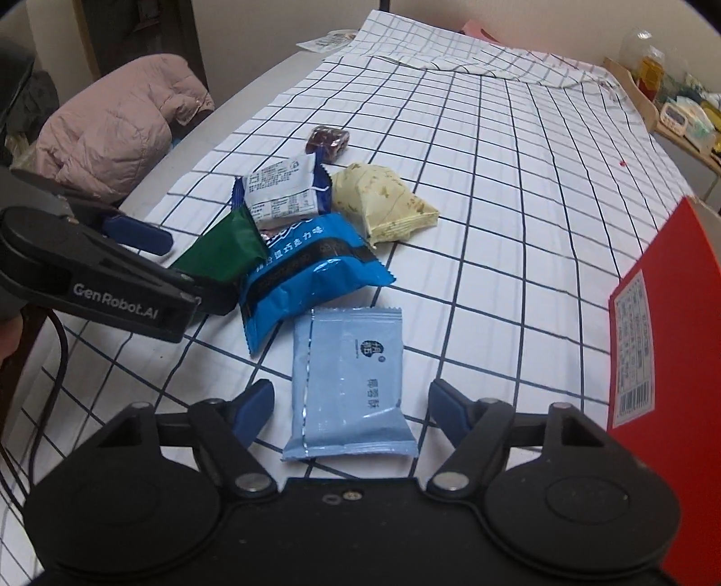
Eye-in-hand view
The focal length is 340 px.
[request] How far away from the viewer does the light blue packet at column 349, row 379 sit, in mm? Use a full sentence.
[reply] Looking through the camera, the light blue packet at column 349, row 379 is about 159 millimeters away.
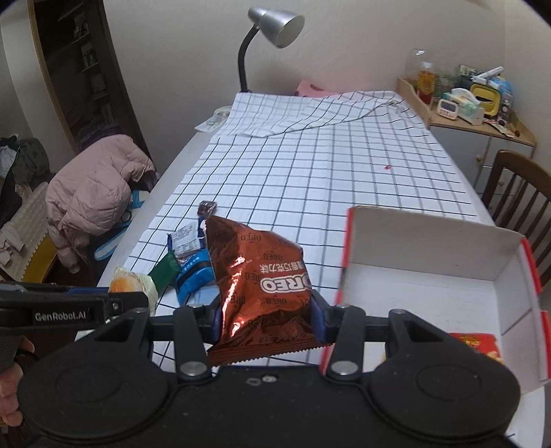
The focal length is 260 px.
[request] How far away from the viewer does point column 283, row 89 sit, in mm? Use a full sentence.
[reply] Looking through the camera, point column 283, row 89 is about 993 millimeters away.
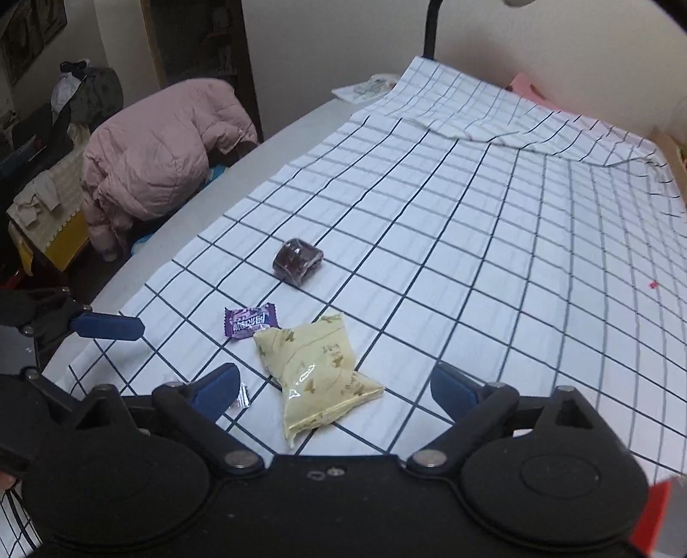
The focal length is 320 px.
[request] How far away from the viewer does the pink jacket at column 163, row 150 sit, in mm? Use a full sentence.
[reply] Looking through the camera, the pink jacket at column 163, row 150 is about 669 millimeters away.
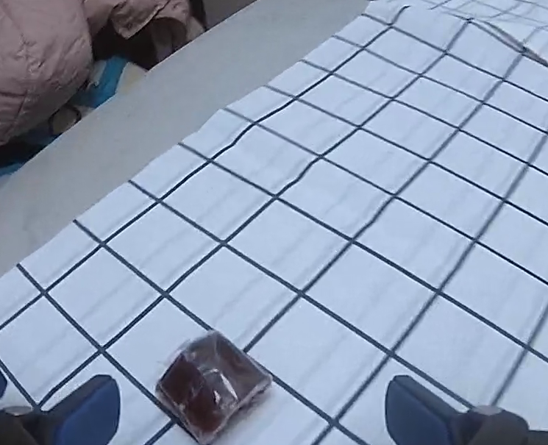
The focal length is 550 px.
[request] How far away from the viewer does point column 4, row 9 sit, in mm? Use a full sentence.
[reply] Looking through the camera, point column 4, row 9 is about 668 millimeters away.
